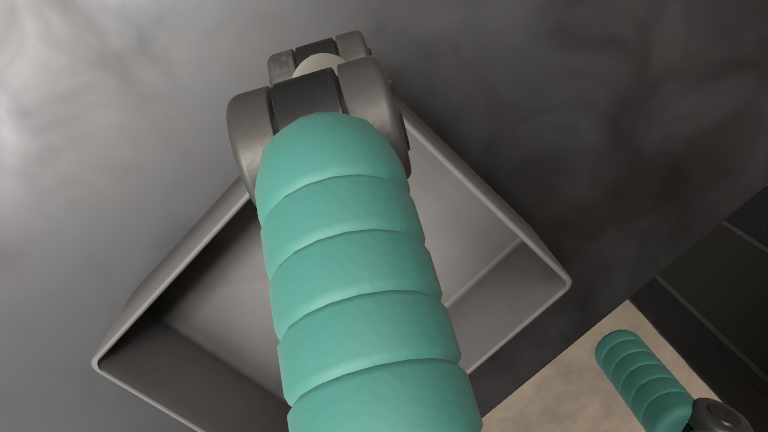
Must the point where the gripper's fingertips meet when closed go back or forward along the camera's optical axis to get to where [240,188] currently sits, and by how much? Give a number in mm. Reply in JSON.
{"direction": "forward", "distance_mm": 79}

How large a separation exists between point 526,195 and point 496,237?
0.028 meters

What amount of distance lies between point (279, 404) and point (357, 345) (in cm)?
31.6

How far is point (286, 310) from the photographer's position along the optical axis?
49 mm

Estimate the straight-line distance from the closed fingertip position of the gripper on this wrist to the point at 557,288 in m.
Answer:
0.120

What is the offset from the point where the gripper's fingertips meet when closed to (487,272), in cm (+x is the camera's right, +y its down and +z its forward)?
(5.2, 0.3, 14.6)

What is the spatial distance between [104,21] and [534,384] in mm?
1410

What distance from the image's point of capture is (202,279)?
308mm

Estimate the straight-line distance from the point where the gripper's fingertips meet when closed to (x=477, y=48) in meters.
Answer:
0.155

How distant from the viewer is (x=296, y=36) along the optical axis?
267 mm

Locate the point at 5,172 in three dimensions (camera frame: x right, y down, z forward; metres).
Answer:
(-0.186, -0.021, 0.279)

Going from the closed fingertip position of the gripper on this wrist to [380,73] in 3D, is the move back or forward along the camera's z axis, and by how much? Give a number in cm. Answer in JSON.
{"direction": "back", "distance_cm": 11.3}

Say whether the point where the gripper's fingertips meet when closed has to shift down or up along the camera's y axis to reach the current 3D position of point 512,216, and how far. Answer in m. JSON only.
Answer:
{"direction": "up", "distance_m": 0.028}

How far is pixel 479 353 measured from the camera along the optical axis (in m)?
0.280

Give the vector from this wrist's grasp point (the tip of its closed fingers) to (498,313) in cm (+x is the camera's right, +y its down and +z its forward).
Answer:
(5.1, 2.1, 11.5)

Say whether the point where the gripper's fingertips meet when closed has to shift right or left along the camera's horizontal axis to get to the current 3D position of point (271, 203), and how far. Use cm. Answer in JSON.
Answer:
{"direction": "left", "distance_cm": 1.7}

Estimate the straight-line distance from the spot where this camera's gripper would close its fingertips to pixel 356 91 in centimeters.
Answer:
12.2

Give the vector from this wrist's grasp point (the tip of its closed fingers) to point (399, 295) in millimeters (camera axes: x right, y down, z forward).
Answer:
(-5, -22, -127)

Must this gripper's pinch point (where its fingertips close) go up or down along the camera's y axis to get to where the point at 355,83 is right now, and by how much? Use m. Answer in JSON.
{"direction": "up", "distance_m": 0.043}

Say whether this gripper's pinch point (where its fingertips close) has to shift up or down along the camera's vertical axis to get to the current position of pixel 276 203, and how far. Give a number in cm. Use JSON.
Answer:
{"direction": "up", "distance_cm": 3.0}
